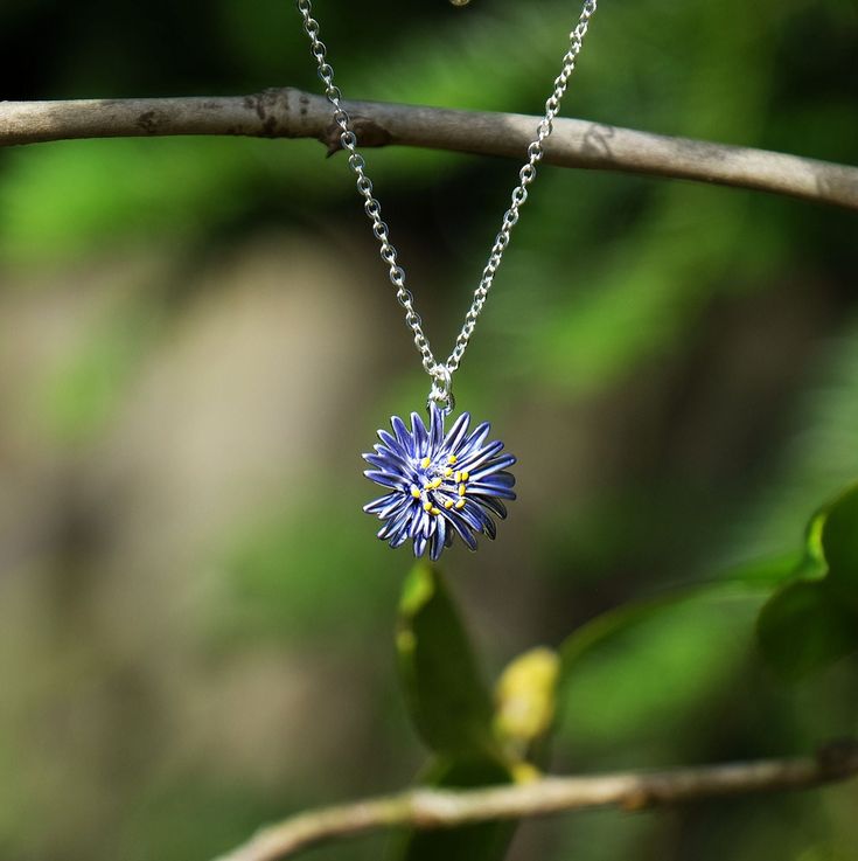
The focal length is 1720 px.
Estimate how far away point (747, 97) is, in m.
0.231
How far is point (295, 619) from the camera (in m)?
0.263
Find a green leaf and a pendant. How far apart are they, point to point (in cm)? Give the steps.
Green leaf: pixel (443, 671), depth ≈ 19.4 cm
Pendant: pixel (438, 483), depth ≈ 18.5 cm
Gap in the image plane ≈ 2.1 cm
Depth gap = 19.4 − 18.5 = 0.9 cm
Distance = √(gap in the image plane² + depth gap²) = √(2.1² + 0.9²) = 2.3 cm
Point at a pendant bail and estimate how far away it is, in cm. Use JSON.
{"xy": [441, 389], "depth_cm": 20.2}
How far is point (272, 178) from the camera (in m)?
0.250
